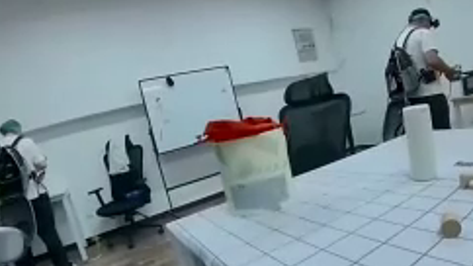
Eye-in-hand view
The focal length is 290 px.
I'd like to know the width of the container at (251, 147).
0.15 metres

